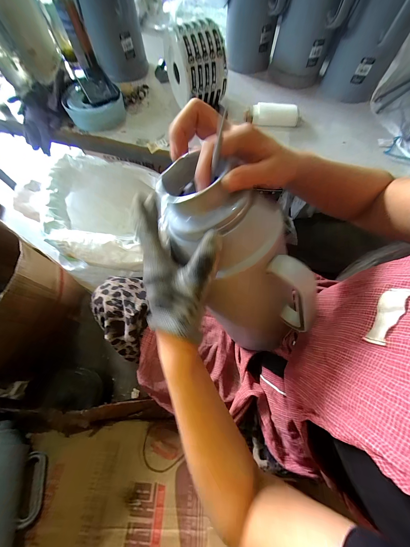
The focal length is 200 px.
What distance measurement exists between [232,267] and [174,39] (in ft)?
1.99

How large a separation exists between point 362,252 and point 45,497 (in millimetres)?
1526

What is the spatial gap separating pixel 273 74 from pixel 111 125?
529mm

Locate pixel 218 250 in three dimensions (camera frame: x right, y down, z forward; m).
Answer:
(0.012, -0.021, 0.183)

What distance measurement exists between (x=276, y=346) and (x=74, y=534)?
695 millimetres

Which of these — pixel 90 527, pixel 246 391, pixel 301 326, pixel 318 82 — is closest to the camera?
pixel 301 326

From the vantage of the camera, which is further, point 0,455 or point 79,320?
point 79,320

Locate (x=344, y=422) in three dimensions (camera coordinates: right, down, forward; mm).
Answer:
(119, 127, 173)

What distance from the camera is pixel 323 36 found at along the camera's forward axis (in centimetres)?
53.0

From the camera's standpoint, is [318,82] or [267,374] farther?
[318,82]

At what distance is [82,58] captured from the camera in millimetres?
648

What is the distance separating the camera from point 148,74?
0.63 m

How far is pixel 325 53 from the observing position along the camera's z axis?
584mm

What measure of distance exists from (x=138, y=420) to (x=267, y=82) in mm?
1176

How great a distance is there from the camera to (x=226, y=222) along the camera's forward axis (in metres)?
0.20

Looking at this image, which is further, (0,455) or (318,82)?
(318,82)

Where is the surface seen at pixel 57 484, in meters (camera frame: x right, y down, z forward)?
(-0.408, 0.584, 0.561)

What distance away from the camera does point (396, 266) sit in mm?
231

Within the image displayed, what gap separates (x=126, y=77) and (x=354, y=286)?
884mm

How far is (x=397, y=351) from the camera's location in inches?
6.79

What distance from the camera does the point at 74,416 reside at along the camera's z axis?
598mm

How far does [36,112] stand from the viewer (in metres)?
0.54

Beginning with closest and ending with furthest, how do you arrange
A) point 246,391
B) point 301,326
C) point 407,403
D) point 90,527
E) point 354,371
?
1. point 407,403
2. point 354,371
3. point 301,326
4. point 246,391
5. point 90,527
